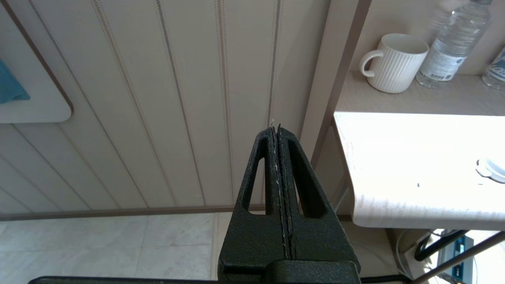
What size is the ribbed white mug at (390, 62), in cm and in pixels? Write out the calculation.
Physical size ≈ 12.9 cm
Edges: (376, 88), (406, 34)
Size in pixels = √((406 − 376)² + (88 − 34)²) = 62 px
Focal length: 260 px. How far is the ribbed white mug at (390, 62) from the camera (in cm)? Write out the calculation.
Depth = focal length × physical size / size in pixels = 260 × 12.9 / 62 = 54.1 cm
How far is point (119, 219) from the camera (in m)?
1.200
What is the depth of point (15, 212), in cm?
121.4
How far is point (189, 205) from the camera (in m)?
1.178
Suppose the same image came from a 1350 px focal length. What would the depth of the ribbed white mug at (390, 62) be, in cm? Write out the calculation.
Depth = focal length × physical size / size in pixels = 1350 × 12.9 / 62 = 280.9 cm
